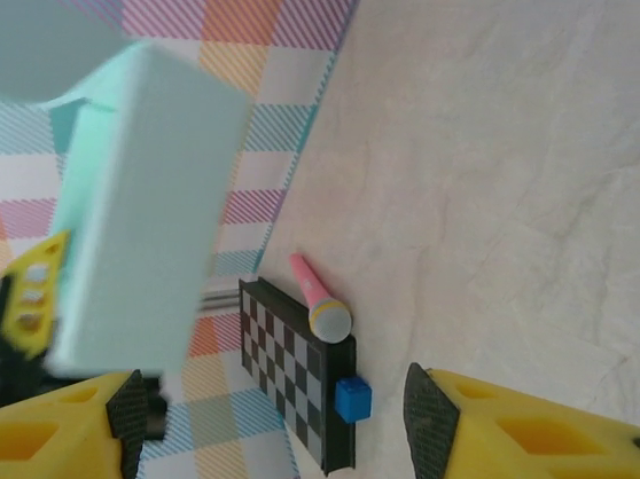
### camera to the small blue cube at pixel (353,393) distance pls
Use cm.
52.7 cm

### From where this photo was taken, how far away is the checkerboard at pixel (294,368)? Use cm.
65.3 cm

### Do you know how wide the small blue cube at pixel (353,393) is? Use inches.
1.7 in

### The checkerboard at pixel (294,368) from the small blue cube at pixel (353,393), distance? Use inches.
5.6 in

